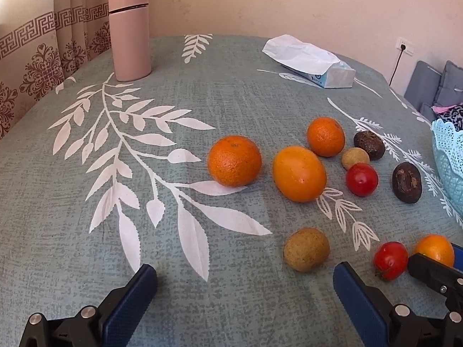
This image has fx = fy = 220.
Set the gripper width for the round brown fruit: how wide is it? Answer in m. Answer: 0.028 m.
